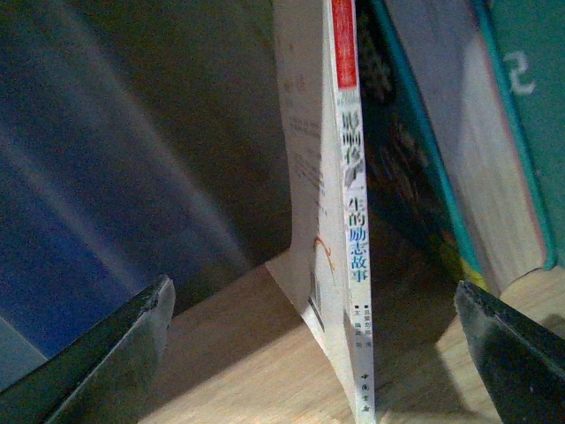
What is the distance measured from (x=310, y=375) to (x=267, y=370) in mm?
36

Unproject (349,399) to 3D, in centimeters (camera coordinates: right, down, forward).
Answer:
(3.3, 8.9, 17.1)

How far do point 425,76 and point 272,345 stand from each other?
20.0 centimetres

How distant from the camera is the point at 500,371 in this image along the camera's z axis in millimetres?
84

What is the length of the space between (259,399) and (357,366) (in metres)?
0.101

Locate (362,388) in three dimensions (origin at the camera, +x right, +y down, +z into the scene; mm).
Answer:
(34, 73, 149)

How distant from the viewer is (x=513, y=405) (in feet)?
0.264

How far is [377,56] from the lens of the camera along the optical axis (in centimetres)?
15.6

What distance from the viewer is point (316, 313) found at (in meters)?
0.218

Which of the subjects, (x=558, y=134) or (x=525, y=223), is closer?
(x=558, y=134)

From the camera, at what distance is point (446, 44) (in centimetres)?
14.2

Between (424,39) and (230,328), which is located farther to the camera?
(230,328)

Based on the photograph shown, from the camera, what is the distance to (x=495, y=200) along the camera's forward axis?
0.165 metres

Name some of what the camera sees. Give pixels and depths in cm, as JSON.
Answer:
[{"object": "thin whitish paperback", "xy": [353, 230], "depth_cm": 12.2}, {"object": "shelf board", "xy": [230, 362], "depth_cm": 26.6}, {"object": "thicker teal book", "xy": [508, 132], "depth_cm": 15.4}]

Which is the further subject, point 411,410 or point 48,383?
point 411,410

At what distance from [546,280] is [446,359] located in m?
0.066

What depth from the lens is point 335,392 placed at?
191 mm

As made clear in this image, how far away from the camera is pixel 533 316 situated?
6.50 inches
